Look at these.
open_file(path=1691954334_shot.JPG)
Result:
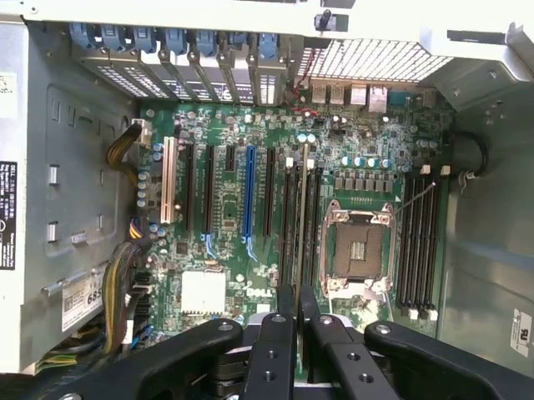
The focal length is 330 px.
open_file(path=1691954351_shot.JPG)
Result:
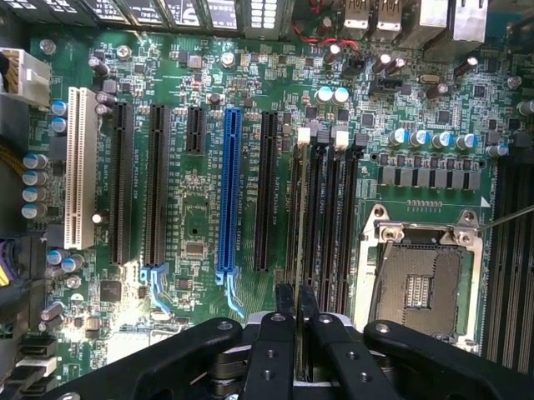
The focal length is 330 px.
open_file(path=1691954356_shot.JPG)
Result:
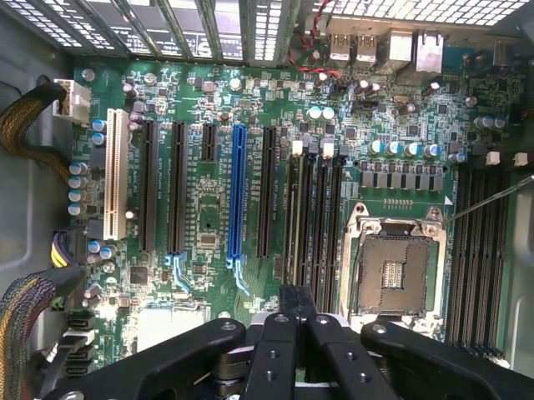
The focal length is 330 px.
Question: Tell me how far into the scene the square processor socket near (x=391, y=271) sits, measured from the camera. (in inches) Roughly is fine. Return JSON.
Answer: {"value_in": 9}

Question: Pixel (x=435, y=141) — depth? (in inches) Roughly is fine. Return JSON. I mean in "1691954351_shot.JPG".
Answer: {"value_in": 7}

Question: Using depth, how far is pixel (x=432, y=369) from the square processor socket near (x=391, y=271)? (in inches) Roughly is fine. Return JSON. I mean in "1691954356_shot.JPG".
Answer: {"value_in": 6}

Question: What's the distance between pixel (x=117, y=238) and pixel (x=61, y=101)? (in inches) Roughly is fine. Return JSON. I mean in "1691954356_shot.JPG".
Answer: {"value_in": 3}

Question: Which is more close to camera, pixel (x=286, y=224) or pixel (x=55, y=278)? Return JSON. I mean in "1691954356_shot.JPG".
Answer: {"value": "pixel (x=55, y=278)"}

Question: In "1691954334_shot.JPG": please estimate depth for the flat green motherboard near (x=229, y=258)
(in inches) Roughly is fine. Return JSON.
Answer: {"value_in": 13}

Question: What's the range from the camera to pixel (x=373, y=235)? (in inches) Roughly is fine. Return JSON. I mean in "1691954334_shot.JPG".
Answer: {"value_in": 13}

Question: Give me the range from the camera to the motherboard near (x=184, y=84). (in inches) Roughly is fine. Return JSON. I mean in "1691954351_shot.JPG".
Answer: {"value_in": 7}

